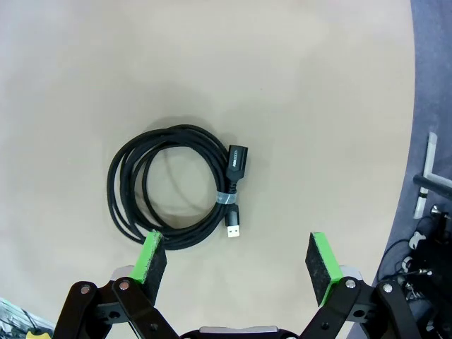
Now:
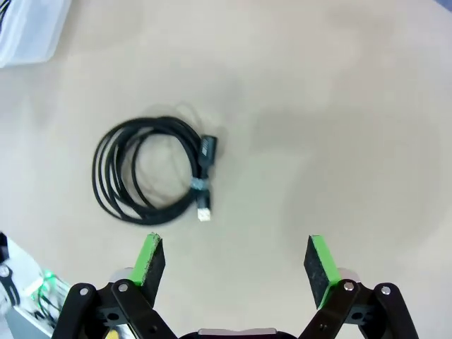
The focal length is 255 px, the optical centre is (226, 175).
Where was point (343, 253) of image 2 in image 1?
[99, 208]
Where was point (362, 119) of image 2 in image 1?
[73, 78]
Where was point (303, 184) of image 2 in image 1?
[46, 152]
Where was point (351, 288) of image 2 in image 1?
on the gripper
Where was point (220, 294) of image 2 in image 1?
[41, 265]
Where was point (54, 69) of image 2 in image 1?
out of view
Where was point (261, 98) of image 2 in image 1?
[13, 96]
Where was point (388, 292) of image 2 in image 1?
on the gripper
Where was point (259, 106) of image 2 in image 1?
[13, 103]
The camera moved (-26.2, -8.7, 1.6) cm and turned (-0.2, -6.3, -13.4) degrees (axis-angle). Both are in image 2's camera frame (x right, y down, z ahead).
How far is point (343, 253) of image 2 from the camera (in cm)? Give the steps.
In image 1: (99, 208)
Lens distortion: too large to triangulate
Depth by eye ≈ 27.1 cm
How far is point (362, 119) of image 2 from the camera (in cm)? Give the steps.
In image 1: (73, 78)
Lens distortion: too large to triangulate
Depth by eye ≈ 24.0 cm
